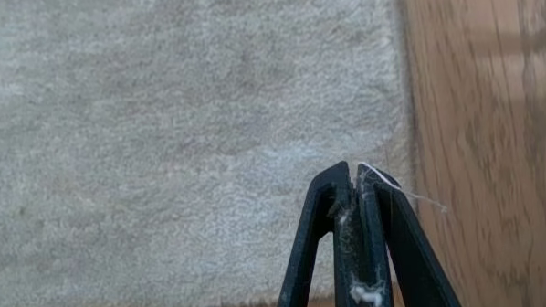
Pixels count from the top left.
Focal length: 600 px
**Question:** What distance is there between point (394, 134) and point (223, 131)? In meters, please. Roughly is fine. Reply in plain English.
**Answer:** The distance is about 0.14 metres.

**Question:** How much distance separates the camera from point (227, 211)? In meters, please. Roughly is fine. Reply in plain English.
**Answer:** Approximately 0.50 metres.

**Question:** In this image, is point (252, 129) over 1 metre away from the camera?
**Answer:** No.

